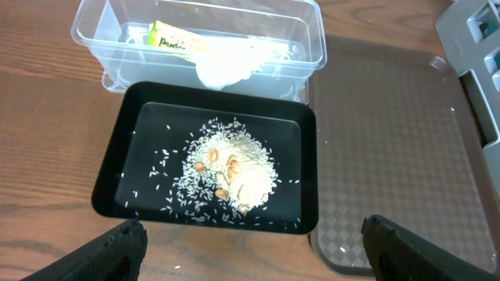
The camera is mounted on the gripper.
Give me the side offset to the dark brown serving tray at pixel (403, 172), measured from the fingertips. No need to be exact. Tell me briefly.
Probably 24 centimetres to the right.
Give me the side offset to the shallow black tray at pixel (158, 105), measured from the fingertips. No need to be exact. Tell me briefly.
Probably 14 centimetres to the left.
How far forward along the approach axis does the shallow black tray at pixel (158, 105) sit relative to the gripper's fingertips? No need to be exact. Tell me briefly.
30 centimetres in the pointing direction.
how far till the fingertips are even with the dark brown serving tray at pixel (403, 172)
No need to be exact. Tell me briefly.
Around 27 centimetres to go.
